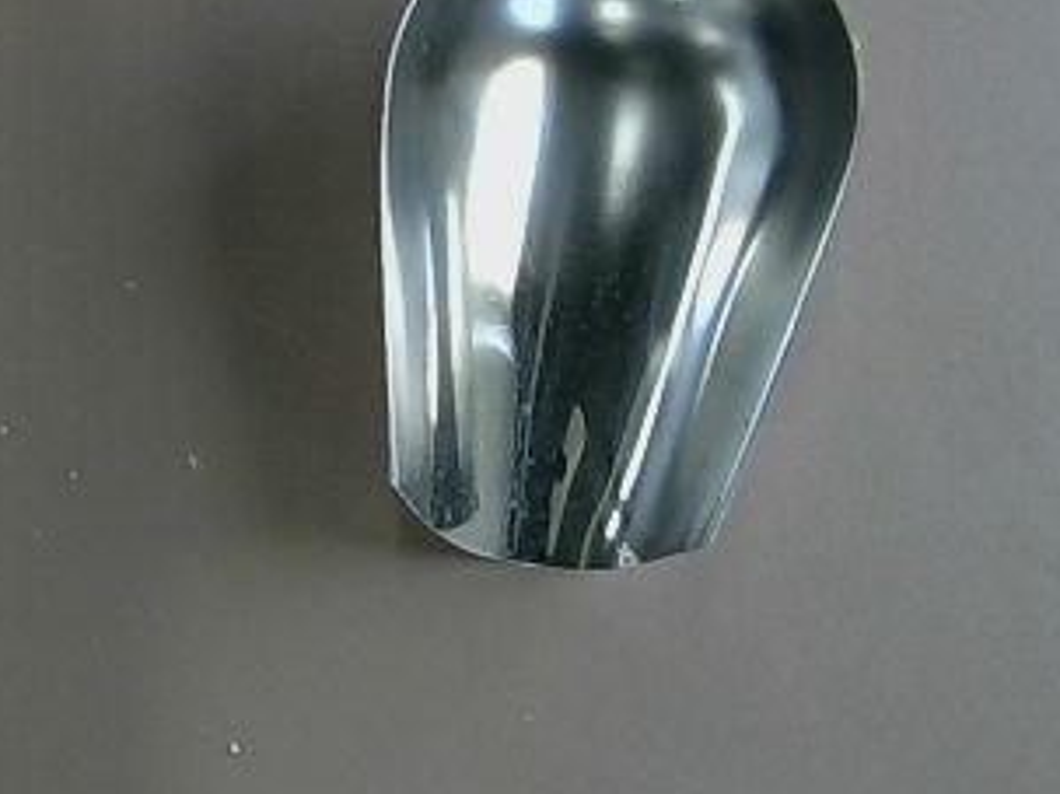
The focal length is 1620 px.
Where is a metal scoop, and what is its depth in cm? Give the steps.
Location: (617, 127)
Edge pixels: (407, 15), (841, 15)
Size in pixels = 841 − 407 = 434 px
True size ≈ 8.6 cm
Depth = focal length × true size / size in pixels = 1620 × 8.6 / 434 = 32.1 cm
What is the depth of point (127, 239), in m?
0.366
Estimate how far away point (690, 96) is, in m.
0.339
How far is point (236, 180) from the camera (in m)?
0.367
